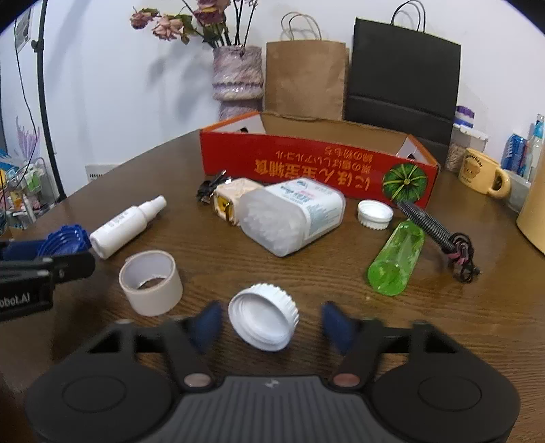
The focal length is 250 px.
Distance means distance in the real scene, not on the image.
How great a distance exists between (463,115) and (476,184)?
0.171 m

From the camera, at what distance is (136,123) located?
793 millimetres

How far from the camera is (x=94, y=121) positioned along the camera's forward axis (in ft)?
2.721

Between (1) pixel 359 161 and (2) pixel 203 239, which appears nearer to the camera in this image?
(2) pixel 203 239

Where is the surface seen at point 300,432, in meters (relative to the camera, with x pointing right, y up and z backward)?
(0.005, -0.036, -0.040)

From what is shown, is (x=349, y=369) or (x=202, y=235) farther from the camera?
(x=202, y=235)

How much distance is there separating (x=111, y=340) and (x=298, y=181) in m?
0.221

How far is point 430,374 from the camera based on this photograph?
0.051 meters

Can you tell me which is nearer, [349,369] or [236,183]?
[349,369]

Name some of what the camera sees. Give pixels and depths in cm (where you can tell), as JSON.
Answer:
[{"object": "white cap", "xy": [264, 317], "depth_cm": 14.8}, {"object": "clear jar", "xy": [290, 215]}]

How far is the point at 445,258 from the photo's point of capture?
225 mm

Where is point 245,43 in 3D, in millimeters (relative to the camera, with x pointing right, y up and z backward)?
(-78, 560, -529)

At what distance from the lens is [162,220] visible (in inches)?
10.52

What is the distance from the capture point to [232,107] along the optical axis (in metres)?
0.571

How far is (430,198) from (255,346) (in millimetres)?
357

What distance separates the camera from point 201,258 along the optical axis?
0.218m

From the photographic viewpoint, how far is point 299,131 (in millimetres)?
503

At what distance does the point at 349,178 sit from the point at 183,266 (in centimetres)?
22.5
